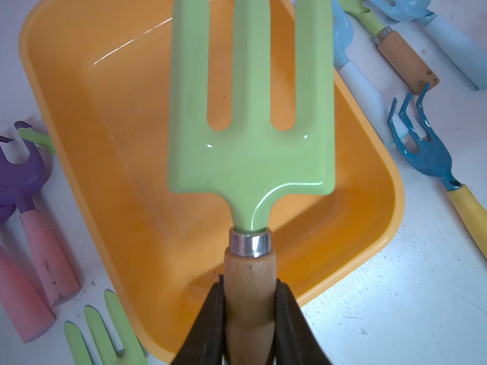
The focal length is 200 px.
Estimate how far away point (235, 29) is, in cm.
9.0
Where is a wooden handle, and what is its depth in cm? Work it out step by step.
Pixel: (401, 56)
Opposite edges: (384, 38), (424, 84)
Size in pixels = √((424 - 384)² + (84 - 38)²) = 61 px
Physical size ≈ 7.1 cm
Depth = focal length · physical size / size in pixels = 200 · 7.1 / 61 = 23.3 cm
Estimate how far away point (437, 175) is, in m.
0.224
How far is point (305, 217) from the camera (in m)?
0.236
